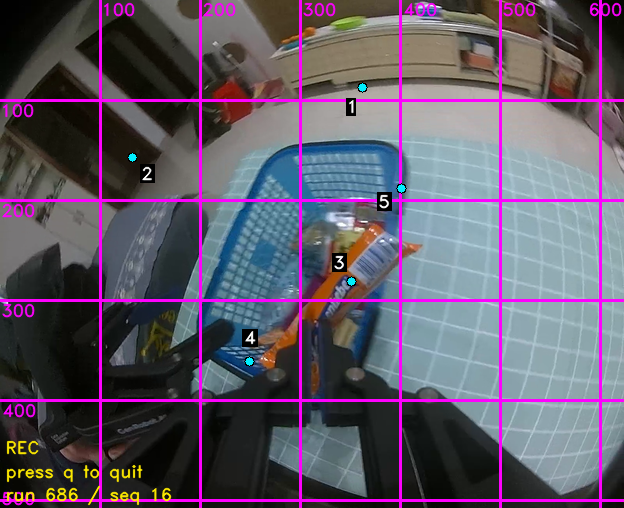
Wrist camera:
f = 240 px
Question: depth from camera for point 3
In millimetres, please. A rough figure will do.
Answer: The distance from the camera to point 3 is 125 mm.

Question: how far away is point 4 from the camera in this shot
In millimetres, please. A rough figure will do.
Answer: Point 4 has a depth from the camera of 203 mm.

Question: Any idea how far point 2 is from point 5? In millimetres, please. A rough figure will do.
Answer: As the crow flies, point 2 to point 5 is 3360 mm.

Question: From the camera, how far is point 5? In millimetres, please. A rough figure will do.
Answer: The depth of point 5 is 196 mm.

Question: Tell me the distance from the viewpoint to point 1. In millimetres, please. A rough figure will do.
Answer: Relative to the camera, point 1 sits at a depth of 1152 mm.

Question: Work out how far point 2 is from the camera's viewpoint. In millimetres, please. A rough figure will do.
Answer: The distance between the lens and point 2 is 2167 mm.

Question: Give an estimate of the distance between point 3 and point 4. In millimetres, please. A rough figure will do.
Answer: Going straight from point 3 to point 4 covers 136 mm.

